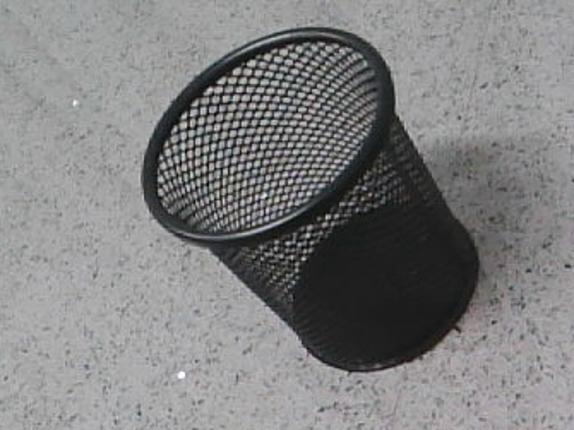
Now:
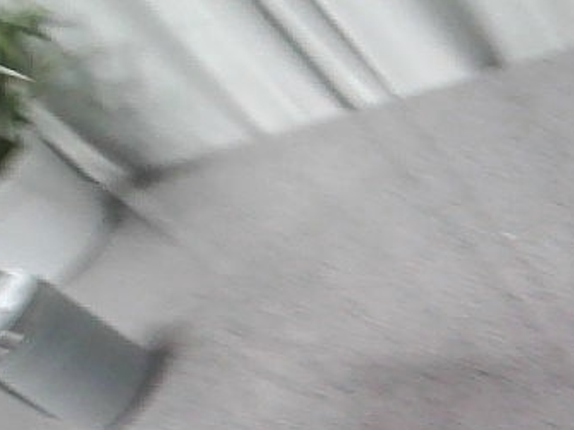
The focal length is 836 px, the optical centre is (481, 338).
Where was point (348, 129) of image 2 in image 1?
out of view
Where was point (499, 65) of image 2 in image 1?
out of view
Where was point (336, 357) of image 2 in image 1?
out of view
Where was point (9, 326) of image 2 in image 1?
out of view
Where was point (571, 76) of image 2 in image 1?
out of view
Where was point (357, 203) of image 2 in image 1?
out of view
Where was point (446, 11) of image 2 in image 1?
out of view
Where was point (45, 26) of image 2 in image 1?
out of view
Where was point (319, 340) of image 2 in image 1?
out of view
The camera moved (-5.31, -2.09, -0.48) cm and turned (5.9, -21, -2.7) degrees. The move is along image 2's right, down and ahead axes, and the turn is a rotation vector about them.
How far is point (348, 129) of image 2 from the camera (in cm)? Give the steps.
Same point in image 1: out of view, so can't triangulate
Depth by eye ≈ 83.4 cm
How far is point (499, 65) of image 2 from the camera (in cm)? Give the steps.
Same point in image 1: out of view, so can't triangulate
Depth by eye ≈ 73.0 cm
